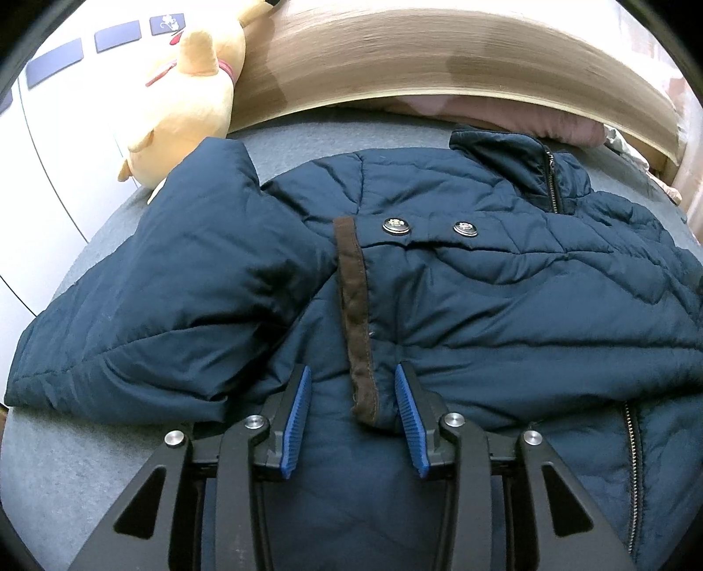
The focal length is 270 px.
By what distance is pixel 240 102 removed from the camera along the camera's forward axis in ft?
1.34

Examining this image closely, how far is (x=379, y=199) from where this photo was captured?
0.19 metres

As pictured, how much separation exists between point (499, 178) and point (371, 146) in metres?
0.16

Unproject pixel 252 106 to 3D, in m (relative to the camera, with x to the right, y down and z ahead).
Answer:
(-0.197, -0.400, 0.415)

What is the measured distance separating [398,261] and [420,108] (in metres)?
0.47

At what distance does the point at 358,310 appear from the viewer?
12.5cm

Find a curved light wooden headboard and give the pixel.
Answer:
(440, 57)

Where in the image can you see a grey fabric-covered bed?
[62,461]

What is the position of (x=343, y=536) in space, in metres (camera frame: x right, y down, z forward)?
(-0.002, 0.088, 0.074)

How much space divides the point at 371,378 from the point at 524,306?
0.10 meters

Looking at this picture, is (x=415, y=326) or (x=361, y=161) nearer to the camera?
(x=415, y=326)

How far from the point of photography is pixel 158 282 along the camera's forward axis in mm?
114

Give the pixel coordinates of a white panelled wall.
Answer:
[57, 132]

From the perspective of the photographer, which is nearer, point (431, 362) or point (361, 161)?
point (431, 362)

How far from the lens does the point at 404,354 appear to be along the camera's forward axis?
12.2 centimetres

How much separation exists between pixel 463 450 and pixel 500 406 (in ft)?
0.17

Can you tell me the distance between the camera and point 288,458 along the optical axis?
0.07 metres

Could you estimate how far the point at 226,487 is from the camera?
0.164ft

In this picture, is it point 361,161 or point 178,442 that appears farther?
point 361,161

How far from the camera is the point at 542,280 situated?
5.39 inches

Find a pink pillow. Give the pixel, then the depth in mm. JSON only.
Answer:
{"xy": [505, 121], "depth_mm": 397}
